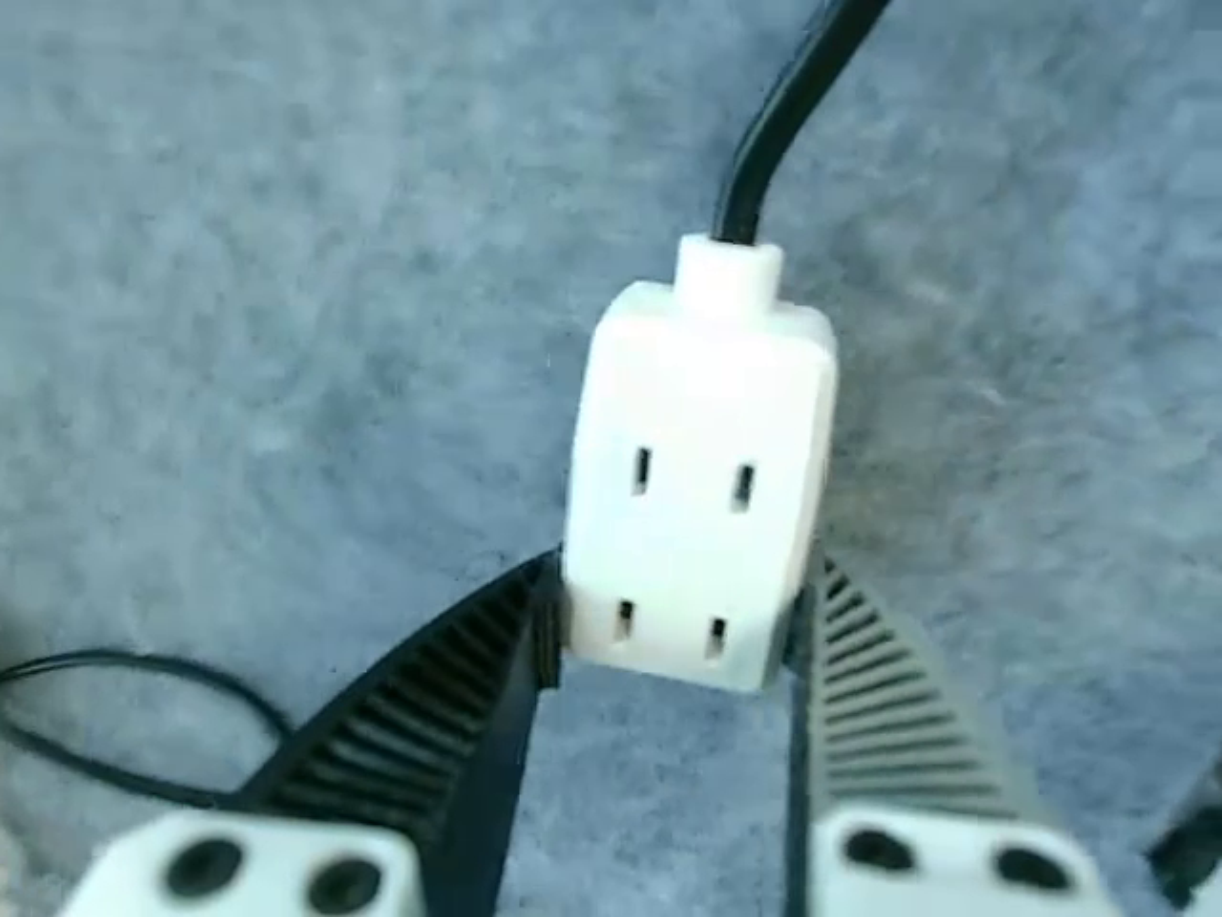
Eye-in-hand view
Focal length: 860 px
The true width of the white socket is 33 mm.
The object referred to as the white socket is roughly 60 mm long.
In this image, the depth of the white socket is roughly 112 mm.
